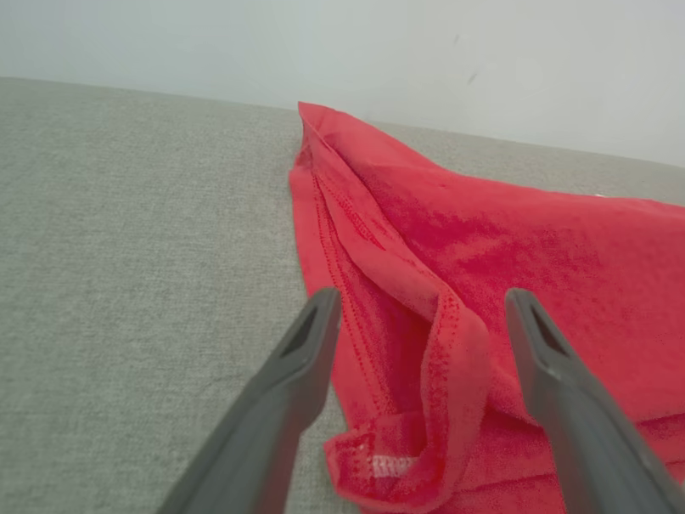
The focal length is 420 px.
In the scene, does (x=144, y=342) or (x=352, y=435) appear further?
(x=144, y=342)

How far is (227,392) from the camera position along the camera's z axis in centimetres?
15.1

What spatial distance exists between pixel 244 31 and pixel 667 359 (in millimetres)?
486

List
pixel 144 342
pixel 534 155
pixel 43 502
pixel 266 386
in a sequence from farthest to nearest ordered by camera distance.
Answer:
1. pixel 534 155
2. pixel 144 342
3. pixel 43 502
4. pixel 266 386

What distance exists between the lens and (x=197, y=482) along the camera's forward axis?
0.063 metres

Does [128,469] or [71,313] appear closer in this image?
[128,469]

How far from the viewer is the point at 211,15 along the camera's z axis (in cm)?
46.0

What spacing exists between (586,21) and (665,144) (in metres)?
0.240

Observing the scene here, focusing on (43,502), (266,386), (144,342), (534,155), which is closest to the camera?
(266,386)

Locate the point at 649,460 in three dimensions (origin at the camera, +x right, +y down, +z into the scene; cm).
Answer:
(4.6, 3.1, 5.3)

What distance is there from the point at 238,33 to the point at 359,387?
0.442 metres

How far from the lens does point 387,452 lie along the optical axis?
12.9 cm

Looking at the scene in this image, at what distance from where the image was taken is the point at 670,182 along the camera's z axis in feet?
1.155

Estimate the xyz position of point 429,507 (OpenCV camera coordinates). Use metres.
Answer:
(0.026, 0.076, 0.116)

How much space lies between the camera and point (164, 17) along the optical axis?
1.512 ft

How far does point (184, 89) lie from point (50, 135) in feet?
0.885

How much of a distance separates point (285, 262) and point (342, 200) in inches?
1.84

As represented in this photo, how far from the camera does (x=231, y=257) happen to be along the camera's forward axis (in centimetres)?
19.9

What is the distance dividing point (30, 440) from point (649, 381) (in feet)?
0.710

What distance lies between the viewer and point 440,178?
0.657 ft

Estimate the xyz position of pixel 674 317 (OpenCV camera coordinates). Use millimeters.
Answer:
(140, 25, 152)

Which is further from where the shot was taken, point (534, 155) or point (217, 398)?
point (534, 155)

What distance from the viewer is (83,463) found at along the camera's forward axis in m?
0.132
